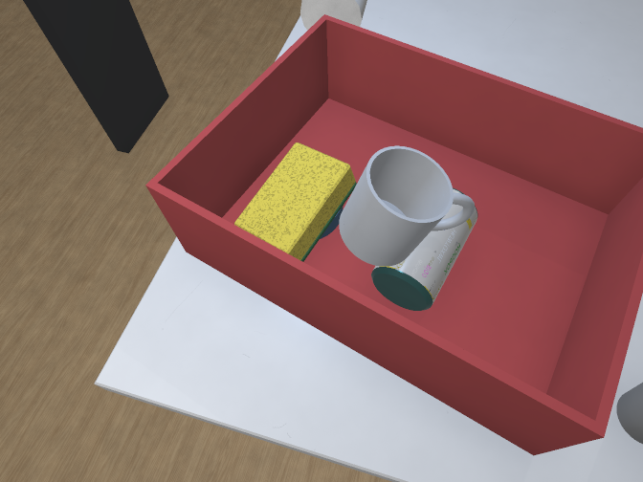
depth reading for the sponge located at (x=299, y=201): 17 in
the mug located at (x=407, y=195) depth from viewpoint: 16 in
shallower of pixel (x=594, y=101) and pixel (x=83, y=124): Pixel (x=594, y=101)
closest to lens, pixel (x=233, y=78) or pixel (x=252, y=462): Pixel (x=252, y=462)
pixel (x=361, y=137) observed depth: 23 in
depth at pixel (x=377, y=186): 16 in
